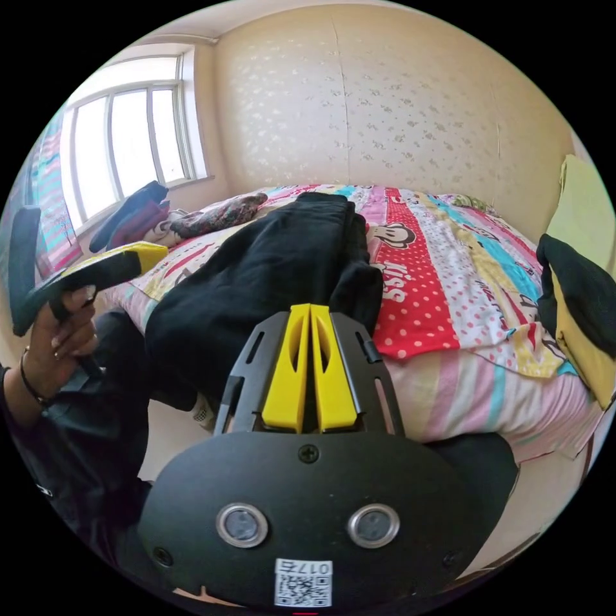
larger camera distance the spot at (413,446) or the spot at (362,393)	the spot at (362,393)
spatial distance the spot at (427,317) to the spot at (362,393)	15.7 centimetres
viewer distance to the spot at (435,288)	21.4 centimetres
the spot at (322,200) range from camera	40.2 centimetres
the spot at (413,446) distance from the spot at (322,200)	47.5 centimetres
